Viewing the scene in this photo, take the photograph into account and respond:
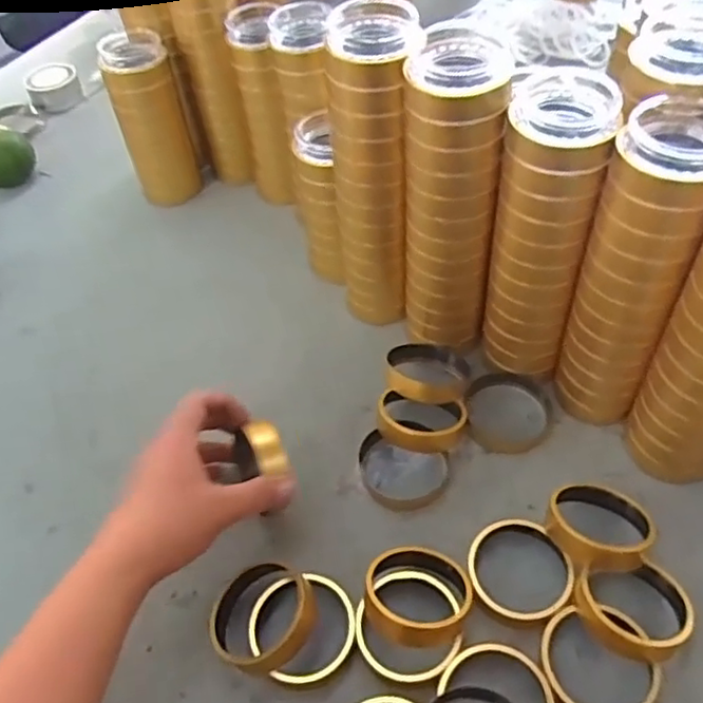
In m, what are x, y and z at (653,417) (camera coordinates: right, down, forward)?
(0.216, 0.047, 0.485)

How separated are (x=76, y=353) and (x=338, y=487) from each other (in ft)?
0.99

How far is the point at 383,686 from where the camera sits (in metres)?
0.42

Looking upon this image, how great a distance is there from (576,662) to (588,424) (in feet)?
0.60

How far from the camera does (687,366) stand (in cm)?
43.7

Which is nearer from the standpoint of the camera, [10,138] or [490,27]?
[10,138]

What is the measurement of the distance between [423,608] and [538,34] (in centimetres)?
80.5

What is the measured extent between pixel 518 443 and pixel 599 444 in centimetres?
6.2

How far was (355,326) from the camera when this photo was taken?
0.66 meters

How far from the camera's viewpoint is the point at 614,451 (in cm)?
52.8

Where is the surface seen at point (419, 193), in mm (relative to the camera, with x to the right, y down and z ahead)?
(49, -114, 492)

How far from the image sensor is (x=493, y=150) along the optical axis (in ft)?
1.48

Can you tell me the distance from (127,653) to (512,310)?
14.50 inches

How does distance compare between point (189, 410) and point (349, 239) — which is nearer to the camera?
point (189, 410)

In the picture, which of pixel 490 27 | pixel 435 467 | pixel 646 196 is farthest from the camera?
pixel 490 27

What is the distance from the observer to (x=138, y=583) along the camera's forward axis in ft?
1.30

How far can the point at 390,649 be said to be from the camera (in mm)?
429

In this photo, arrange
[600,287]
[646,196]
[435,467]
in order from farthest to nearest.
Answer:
[435,467], [600,287], [646,196]

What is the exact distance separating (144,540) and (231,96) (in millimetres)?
493

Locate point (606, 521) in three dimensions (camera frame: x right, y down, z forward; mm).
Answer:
(189, 126, 502)

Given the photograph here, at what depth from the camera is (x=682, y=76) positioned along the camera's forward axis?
411 millimetres

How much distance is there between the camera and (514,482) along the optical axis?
1.706 feet
